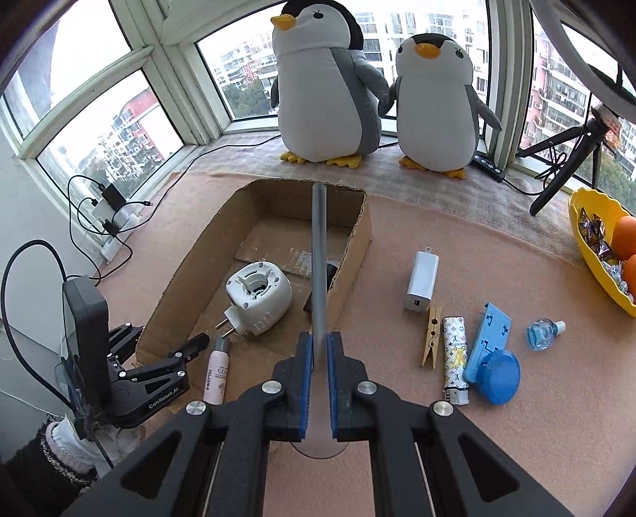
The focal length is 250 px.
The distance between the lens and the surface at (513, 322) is 189 mm.
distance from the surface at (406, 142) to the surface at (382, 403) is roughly 351 mm
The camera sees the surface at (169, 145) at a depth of 539 mm.
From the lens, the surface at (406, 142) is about 304 mm away.
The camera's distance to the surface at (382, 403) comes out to 68 mm.
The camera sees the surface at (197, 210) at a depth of 403 mm.
